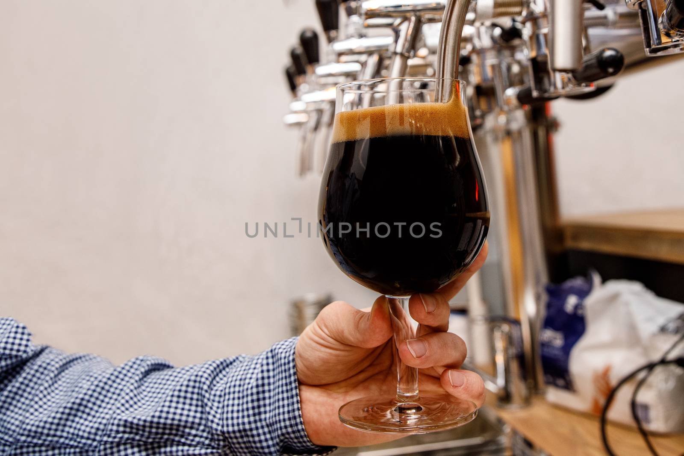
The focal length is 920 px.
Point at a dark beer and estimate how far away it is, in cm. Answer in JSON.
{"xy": [402, 199], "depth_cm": 47.3}
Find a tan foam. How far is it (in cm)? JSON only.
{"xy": [403, 120], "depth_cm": 48.5}
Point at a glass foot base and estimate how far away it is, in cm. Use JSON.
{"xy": [408, 414], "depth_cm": 50.3}
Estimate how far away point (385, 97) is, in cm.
49.2
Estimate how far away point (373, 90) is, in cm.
49.6
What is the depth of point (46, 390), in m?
0.75
